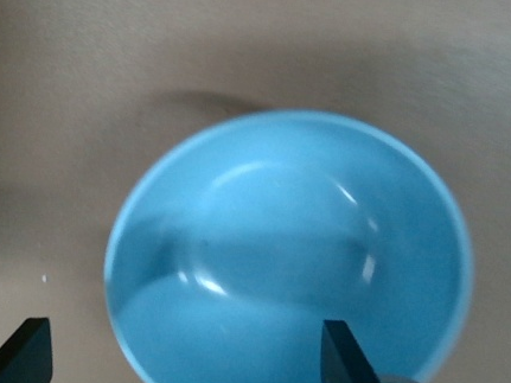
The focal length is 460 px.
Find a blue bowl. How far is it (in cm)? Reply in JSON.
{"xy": [286, 221], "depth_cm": 20.9}
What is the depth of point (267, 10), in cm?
19.7
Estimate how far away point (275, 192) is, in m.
0.206
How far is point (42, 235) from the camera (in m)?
0.226
